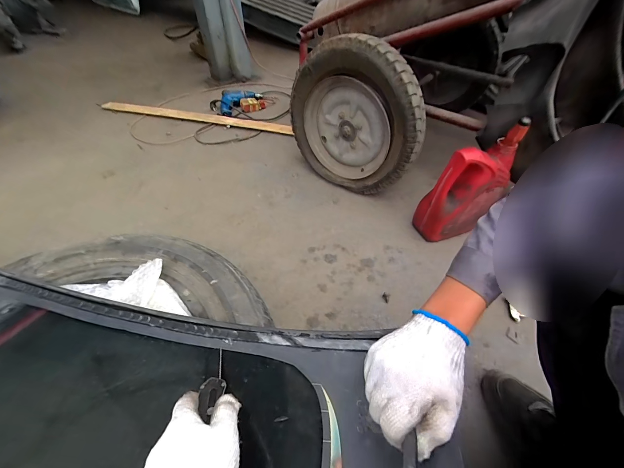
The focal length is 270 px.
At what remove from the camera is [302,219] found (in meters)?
0.884

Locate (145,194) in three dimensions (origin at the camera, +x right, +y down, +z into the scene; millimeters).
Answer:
(-588, -140, 941)

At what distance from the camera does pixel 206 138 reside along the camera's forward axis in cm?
121.1

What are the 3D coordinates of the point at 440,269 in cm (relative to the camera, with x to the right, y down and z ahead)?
(36.1, 9.9, 75.1)

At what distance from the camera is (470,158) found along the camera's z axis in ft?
2.122

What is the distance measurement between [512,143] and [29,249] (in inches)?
54.55

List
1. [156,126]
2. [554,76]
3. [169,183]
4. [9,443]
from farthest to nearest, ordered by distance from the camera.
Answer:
1. [156,126]
2. [169,183]
3. [554,76]
4. [9,443]

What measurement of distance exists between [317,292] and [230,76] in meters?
1.626

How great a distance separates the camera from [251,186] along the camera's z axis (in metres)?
1.004

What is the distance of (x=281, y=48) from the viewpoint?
7.813 ft

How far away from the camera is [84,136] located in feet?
3.810

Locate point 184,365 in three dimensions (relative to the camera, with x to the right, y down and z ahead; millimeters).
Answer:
(-179, 184, 373)

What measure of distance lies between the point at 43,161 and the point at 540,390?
1.704m

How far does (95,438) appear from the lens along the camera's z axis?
32.0cm

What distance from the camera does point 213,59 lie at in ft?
5.321

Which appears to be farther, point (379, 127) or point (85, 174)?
point (85, 174)

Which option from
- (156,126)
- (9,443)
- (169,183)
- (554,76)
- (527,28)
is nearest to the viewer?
(9,443)

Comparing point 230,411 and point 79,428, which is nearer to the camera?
point 230,411

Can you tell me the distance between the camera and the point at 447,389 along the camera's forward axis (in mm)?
245

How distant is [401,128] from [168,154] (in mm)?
921

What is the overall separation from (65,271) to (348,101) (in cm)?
81.6

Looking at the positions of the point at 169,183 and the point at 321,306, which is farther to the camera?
the point at 169,183

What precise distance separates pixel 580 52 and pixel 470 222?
475 millimetres
